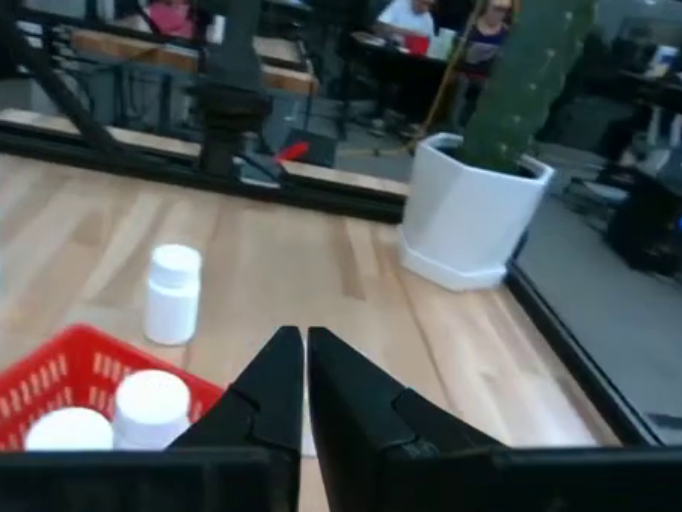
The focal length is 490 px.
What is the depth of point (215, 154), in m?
0.640
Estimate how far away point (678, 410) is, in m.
1.826
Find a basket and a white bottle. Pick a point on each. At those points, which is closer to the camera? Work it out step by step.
Basket: at (70, 375), depth ≈ 30.1 cm
White bottle: at (168, 316), depth ≈ 37.1 cm
Depths: 30.1 < 37.1
Closer to the camera: basket
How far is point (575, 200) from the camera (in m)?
3.792
